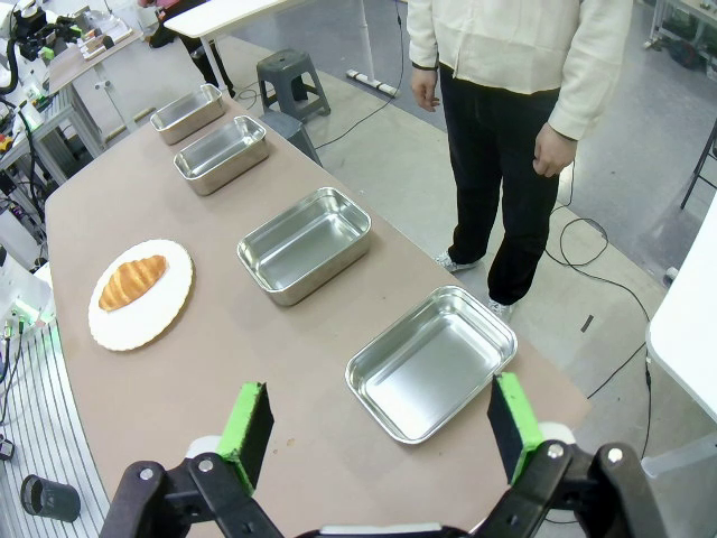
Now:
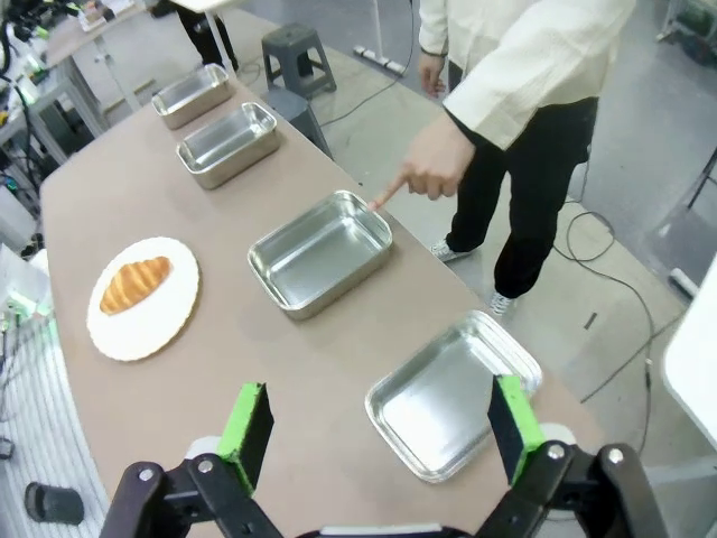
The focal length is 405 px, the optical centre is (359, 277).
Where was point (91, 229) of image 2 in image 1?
[93, 236]
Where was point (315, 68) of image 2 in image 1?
[309, 93]
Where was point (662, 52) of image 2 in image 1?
[651, 59]
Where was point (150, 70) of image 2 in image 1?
[149, 98]
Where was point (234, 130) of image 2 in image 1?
[227, 142]
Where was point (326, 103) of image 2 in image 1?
[321, 126]
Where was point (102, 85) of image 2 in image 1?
[103, 113]
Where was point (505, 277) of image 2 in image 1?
[500, 281]
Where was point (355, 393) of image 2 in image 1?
[339, 372]
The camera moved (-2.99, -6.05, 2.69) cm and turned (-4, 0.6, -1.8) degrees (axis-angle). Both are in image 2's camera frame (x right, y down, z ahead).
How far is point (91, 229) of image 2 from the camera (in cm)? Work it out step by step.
Match in image 1: (93, 236)
Lens distortion: too large to triangulate
Depth by eye: about 71.0 cm
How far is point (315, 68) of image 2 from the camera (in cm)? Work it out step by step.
Match in image 1: (309, 93)
Lens distortion: too large to triangulate
Depth by eye: about 238.9 cm
